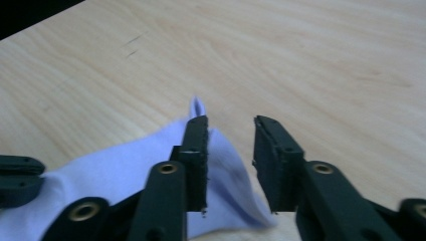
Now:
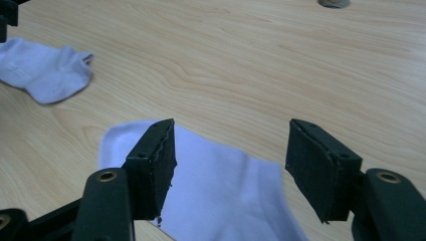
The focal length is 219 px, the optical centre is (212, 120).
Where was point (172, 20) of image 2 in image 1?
[302, 94]
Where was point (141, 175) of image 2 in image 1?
on the gripper
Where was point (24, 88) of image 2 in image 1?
out of view
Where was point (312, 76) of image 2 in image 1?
out of view
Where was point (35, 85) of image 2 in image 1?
out of view
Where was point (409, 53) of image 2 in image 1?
out of view
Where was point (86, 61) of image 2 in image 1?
hidden
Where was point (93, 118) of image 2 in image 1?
out of view
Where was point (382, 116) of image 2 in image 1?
out of view
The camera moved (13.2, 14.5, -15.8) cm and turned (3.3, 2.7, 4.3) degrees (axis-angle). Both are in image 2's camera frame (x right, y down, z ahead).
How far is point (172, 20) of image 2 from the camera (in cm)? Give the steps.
Match in image 1: (302, 94)
Lens distortion: small
Corrected for the turn = (302, 94) rotated by (-3.3, -2.7, -4.3) degrees = (288, 101)
Disparity in x = 288 − 172 = 116 px
Pixels from centre = 288 − 212 = 76 px
Depth = (focal length × move right − pixels from centre × move ahead) / disparity = (219 × 13.2 − 76 × (-15.8)) / 116 = (2890.8 − (-1200.8)) / 116 = 4091.6 / 116 = 35.3 cm
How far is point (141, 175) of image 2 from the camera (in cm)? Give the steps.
Match in image 1: it moves with the camera, so can't triangulate
Depth ≈ 7.0 cm
